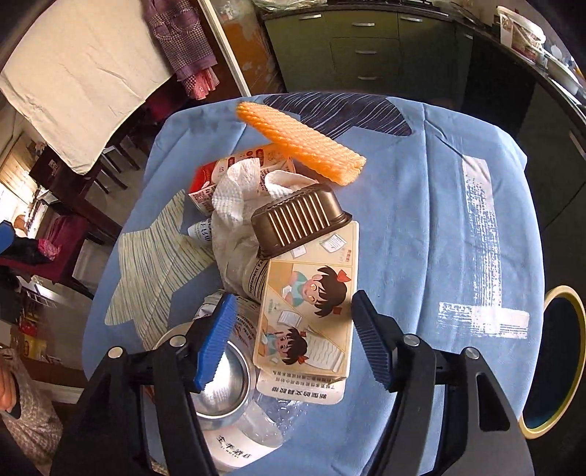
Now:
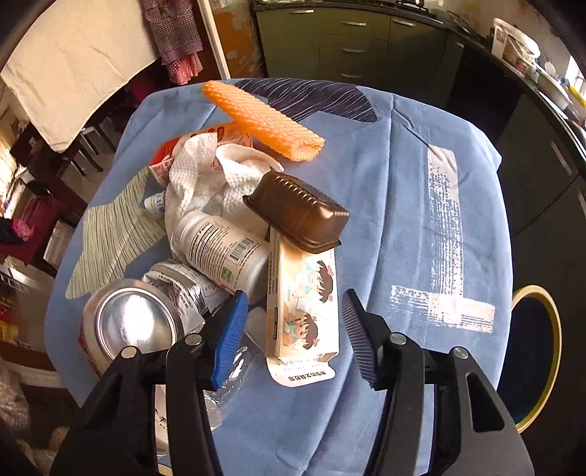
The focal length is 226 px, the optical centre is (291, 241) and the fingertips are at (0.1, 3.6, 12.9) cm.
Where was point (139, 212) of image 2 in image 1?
[180, 238]
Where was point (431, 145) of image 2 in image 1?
[465, 156]
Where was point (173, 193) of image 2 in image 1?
[220, 222]
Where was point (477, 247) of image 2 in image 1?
[512, 256]
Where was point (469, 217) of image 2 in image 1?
[504, 227]
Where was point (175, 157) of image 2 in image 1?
[217, 184]
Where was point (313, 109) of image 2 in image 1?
[348, 124]
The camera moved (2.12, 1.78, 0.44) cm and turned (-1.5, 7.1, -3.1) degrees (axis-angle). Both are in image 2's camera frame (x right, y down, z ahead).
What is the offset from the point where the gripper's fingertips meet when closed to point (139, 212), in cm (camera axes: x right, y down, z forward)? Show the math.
Match in image 1: (180, 238)
Lens distortion: too large to triangulate
Depth by eye ≈ 23.1 cm
Right of the camera ≈ -18.7 cm
Down from the camera ≈ -3.6 cm
From the fingertips = (right, down, depth) − fingertips = (-18.7, -3.6, 23.1) − (0.1, 3.6, 12.9) = (-18.8, -7.2, 10.2) cm
Is that point where the fingertips would close? no
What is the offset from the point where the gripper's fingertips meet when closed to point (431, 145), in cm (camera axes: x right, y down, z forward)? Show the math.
Match in image 1: (465, 156)
Lens distortion: significant, but it mostly cancels in the depth
Corrected for the turn = (465, 156) rotated by (1.5, -7.1, 3.1) degrees = (429, 165)
Parallax in y = 165 − 145 = 20 px
Pixels from centre = 165 − 241 = -76 px
Depth = (focal length × move down − pixels from centre × move ahead) ÷ parallax = (226 × 1.78 − (-76) × 0.44) ÷ 20 = (402.28 − (-33.44)) ÷ 20 = 435.72 ÷ 20 = 21.8 cm
Right of the camera ≈ 17.3 cm
Down from the camera ≈ -11.7 cm
From the fingertips = (right, down, depth) − fingertips = (17.3, -11.7, 21.8) − (0.1, 3.6, 12.9) = (17.2, -15.3, 8.9) cm
Is that point where the fingertips would close? no
